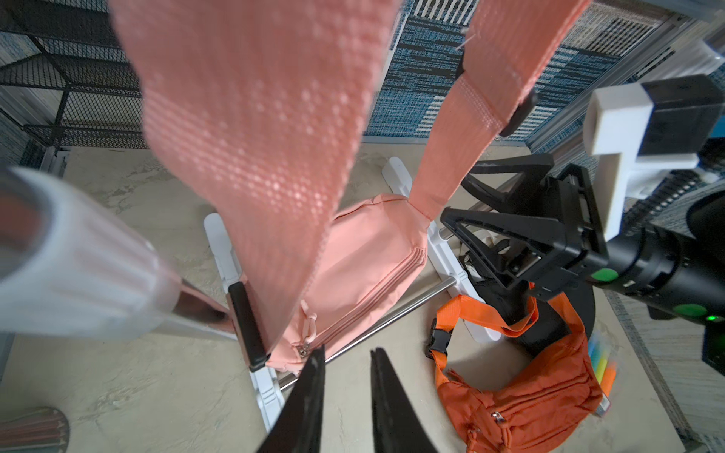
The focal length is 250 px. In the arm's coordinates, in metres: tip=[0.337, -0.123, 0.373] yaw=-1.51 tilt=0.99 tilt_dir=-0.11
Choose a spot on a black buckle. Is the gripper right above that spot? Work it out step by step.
Black buckle: at (439, 340)
Spot straight below the gripper: (295, 368)
Gap right in the picture ≈ 0.248 m
Gap up in the picture ≈ 0.040 m
Picture right, in the arm's axes = (cos(yaw), sin(yaw)) = (cos(-1.51), sin(-1.51)) = (0.061, -0.998)
Picture up, in the arm's axes = (-sin(yaw), cos(yaw)) = (0.998, 0.061)
Move = gap right × picture right + gap up × picture up = 0.248 × (0.061, -0.998) + 0.040 × (0.998, 0.061) = (0.055, -0.245) m
Target = tip + move = (0.337, -0.123) + (0.055, -0.245) = (0.392, -0.368) m
Distance to move = √(0.055² + (-0.245)²) = 0.251 m
Lined up (within 0.02 m)? 0.251 ≥ 0.02, so no
